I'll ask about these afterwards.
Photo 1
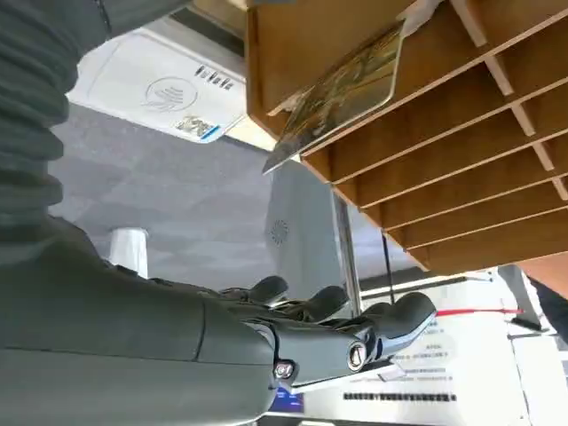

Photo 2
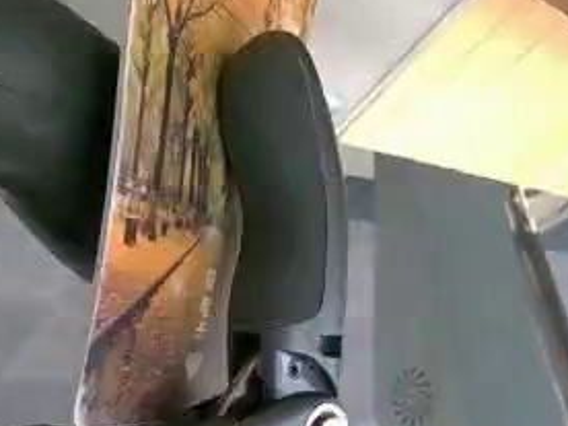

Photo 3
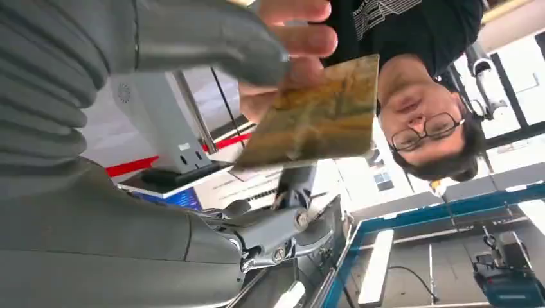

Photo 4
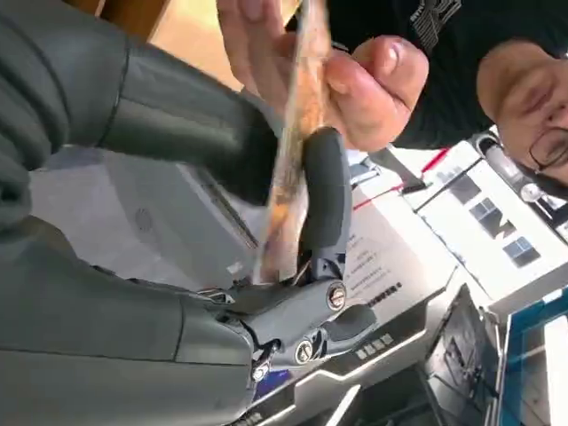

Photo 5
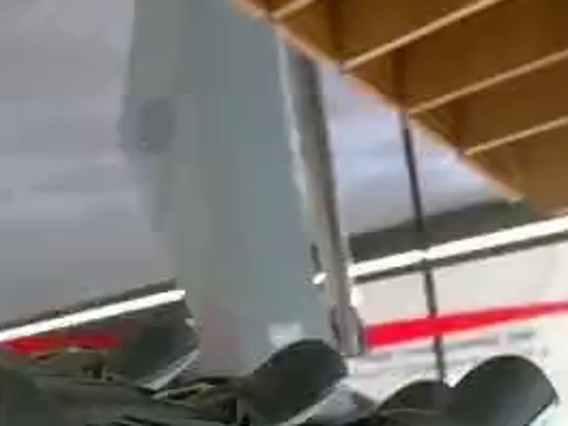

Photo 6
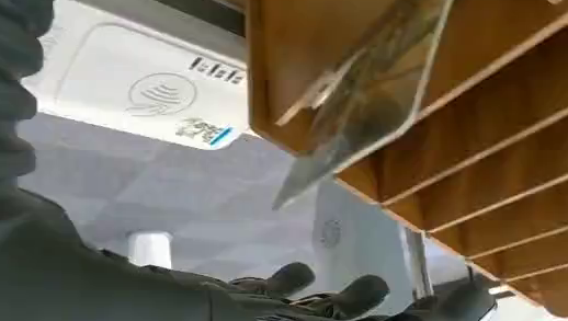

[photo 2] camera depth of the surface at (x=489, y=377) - 128 cm
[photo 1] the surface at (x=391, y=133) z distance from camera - 19 cm
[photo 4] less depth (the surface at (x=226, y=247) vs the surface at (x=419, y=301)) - The surface at (x=226, y=247)
